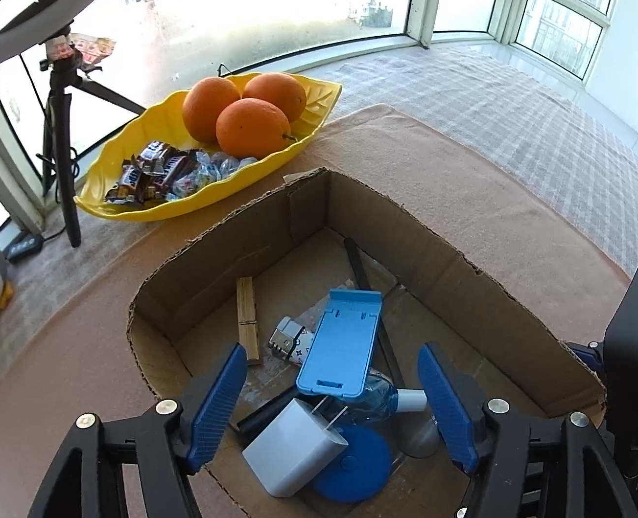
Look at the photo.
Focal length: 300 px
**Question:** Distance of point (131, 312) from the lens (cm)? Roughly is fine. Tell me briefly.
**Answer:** Point (131, 312) appears at a camera distance of 14 cm.

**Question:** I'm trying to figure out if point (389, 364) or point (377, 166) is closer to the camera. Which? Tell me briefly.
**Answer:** Of point (389, 364) and point (377, 166), the one in front from the camera's view is point (389, 364).

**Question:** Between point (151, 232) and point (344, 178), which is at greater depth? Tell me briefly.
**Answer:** For point (151, 232) versus point (344, 178), the deeper object is point (151, 232).

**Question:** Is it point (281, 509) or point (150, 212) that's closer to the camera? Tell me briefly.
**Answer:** Point (281, 509) and point (150, 212) differ in depth, and the closer of them is point (281, 509).

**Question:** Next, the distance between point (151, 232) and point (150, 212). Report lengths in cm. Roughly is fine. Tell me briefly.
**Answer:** As the crow flies, point (151, 232) to point (150, 212) is 6 cm.

